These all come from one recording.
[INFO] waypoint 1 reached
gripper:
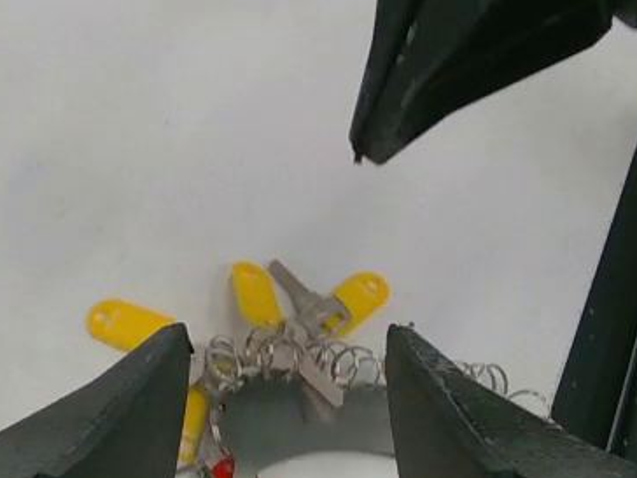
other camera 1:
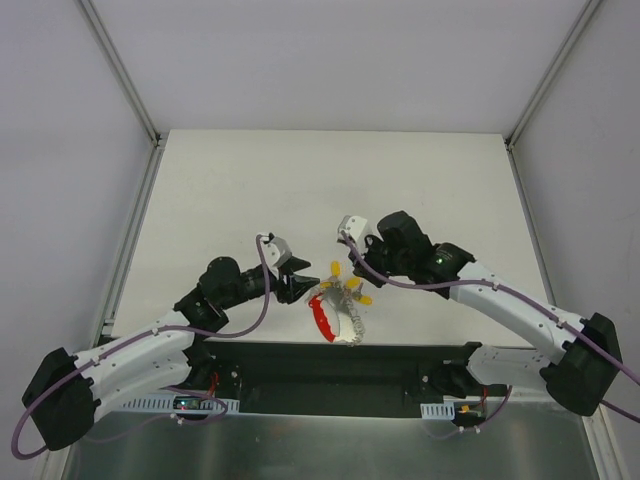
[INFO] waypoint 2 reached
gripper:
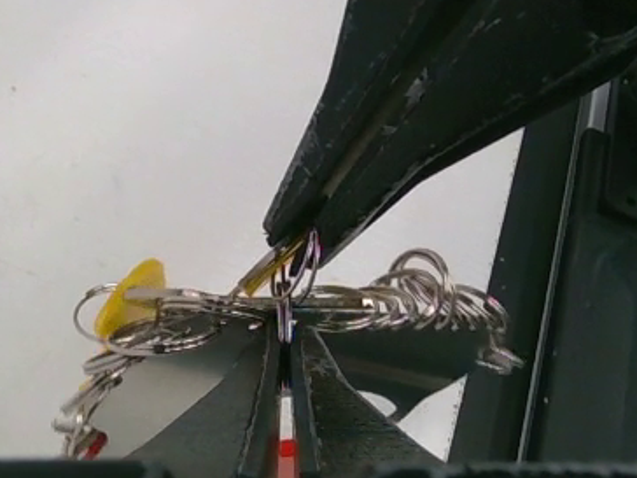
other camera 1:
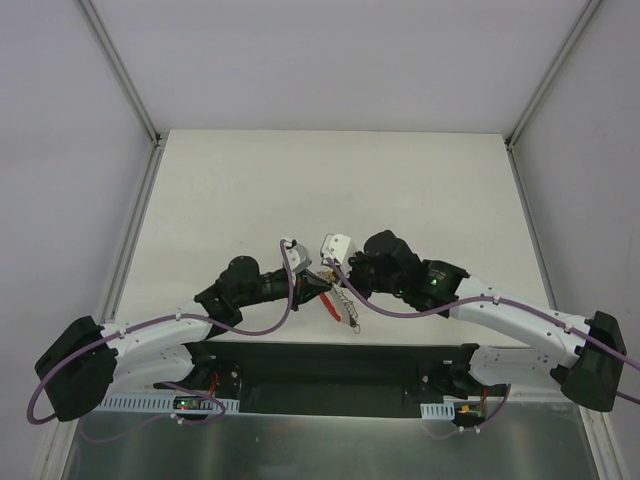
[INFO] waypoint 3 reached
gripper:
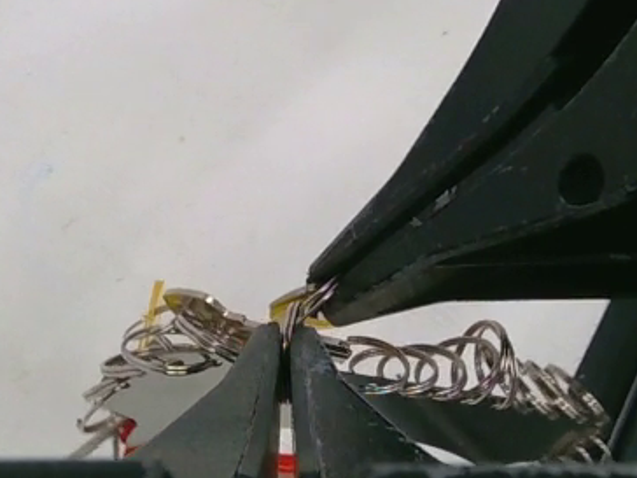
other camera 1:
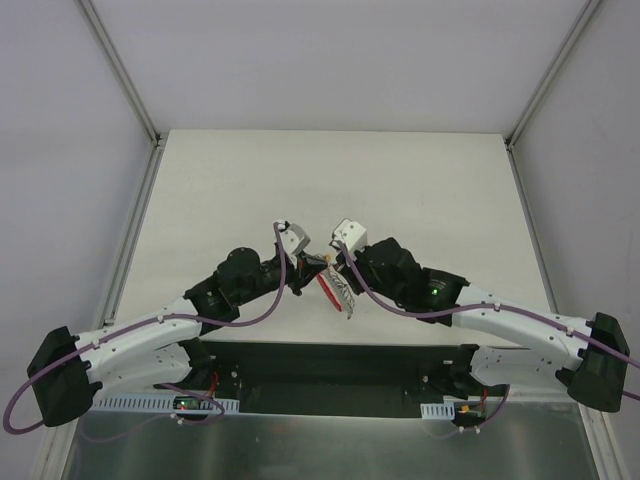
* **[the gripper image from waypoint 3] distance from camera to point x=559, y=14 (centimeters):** 12
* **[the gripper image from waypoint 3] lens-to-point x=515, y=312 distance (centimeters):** 39
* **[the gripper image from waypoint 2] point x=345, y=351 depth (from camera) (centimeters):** 19
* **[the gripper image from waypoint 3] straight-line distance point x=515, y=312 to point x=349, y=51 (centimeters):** 21
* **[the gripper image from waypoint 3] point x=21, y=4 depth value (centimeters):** 44
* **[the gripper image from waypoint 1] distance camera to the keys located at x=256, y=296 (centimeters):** 34
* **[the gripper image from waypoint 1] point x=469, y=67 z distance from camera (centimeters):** 20
